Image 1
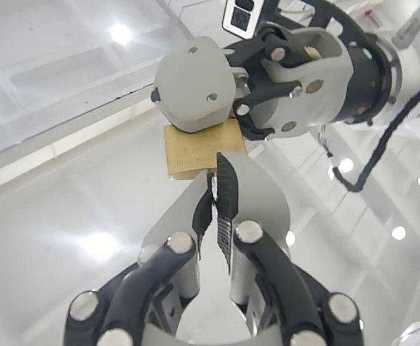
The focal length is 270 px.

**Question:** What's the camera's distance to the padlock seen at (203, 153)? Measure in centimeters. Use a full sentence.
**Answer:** From the lens, the padlock seen at (203, 153) is about 15 cm away.

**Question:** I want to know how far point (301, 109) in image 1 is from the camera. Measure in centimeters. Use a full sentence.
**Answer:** The depth of point (301, 109) in image 1 is 18 cm.

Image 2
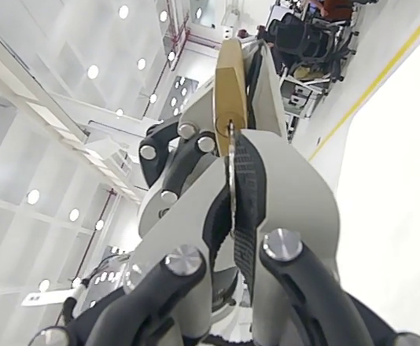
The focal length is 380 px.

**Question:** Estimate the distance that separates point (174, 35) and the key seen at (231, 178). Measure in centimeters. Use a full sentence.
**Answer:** Measured point to point, point (174, 35) and the key seen at (231, 178) are 713 cm apart.

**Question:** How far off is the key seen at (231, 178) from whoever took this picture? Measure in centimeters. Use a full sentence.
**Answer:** The key seen at (231, 178) sits 12 cm from the camera.

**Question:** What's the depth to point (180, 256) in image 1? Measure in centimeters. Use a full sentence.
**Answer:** The range from the camera to point (180, 256) in image 1 is 8 cm.

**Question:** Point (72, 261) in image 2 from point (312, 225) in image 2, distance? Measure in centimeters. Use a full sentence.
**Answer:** The distance of point (72, 261) in image 2 from point (312, 225) in image 2 is about 688 cm.

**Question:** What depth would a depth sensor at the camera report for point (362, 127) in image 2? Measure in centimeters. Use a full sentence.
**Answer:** Point (362, 127) in image 2 lies at roughly 60 cm from the camera.

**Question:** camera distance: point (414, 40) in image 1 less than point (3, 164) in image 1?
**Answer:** Yes.

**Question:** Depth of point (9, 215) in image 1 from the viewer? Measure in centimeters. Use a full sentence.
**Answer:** The camera sees point (9, 215) in image 1 at a depth of 292 cm.

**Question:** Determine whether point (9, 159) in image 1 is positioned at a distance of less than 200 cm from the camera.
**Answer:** No.

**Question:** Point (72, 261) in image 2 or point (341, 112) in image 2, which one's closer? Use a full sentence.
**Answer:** Between point (341, 112) in image 2 and point (72, 261) in image 2, the one more in the foreground is point (341, 112) in image 2.

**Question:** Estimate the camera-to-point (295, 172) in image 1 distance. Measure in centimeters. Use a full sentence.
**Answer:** The camera is separated from point (295, 172) in image 1 by 402 cm.

